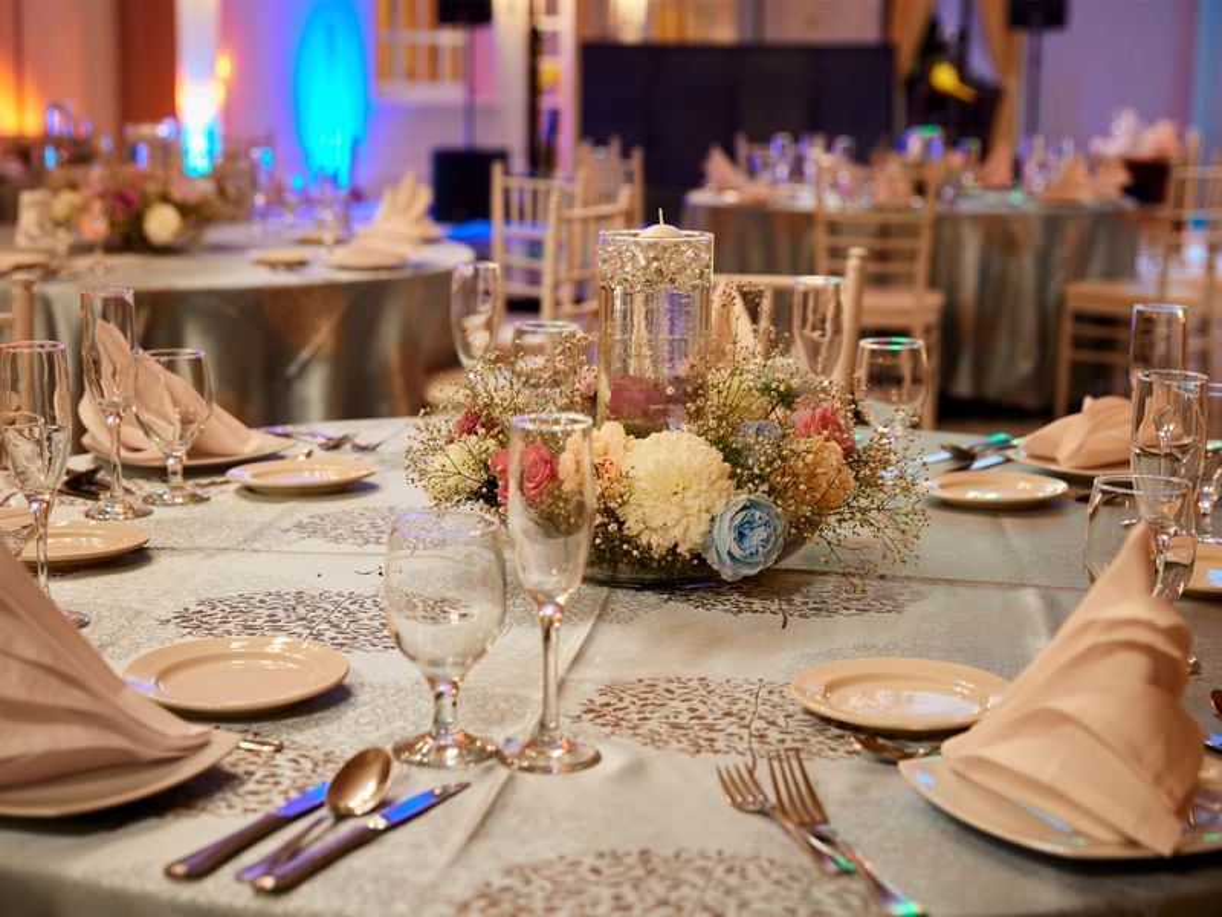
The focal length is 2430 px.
What is the depth value of the glass cylinder vase? Round it. Use a full sentence. The estimated depth of the glass cylinder vase from the camera is 1.9 metres.
What's the spatial distance between the glass cylinder vase at [651, 324] and the folded peach napkin at [1099, 719]? Round it. Use a full sentence. The 3D distance between the glass cylinder vase at [651, 324] and the folded peach napkin at [1099, 719] comes to 0.6 metres.
What's the depth of the folded peach napkin at [1099, 719] in this frame? Round it. Use a full sentence. The folded peach napkin at [1099, 719] sits 1.4 metres from the camera.
In this picture, how far from the camera is the beige dinner plate at [235, 674]? Round it. Use a full sentence. The beige dinner plate at [235, 674] is at a depth of 1.7 metres.
The wine glass at [550, 560] — real length? Round it. Use a full sentence. The object referred to as the wine glass at [550, 560] is roughly 0.2 metres long.
